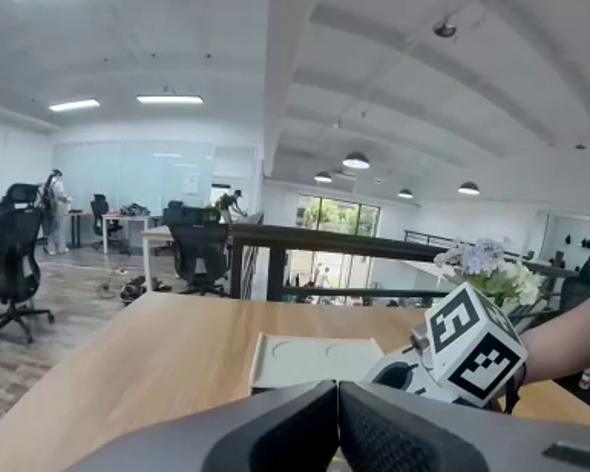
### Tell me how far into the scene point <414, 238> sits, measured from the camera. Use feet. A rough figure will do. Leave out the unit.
20

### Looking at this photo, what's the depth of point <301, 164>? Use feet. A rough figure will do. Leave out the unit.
21

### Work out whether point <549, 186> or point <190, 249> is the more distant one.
point <549, 186>

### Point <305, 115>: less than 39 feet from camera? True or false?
True.

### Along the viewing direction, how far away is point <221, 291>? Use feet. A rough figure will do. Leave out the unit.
8

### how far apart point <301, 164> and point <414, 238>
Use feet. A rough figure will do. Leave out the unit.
12

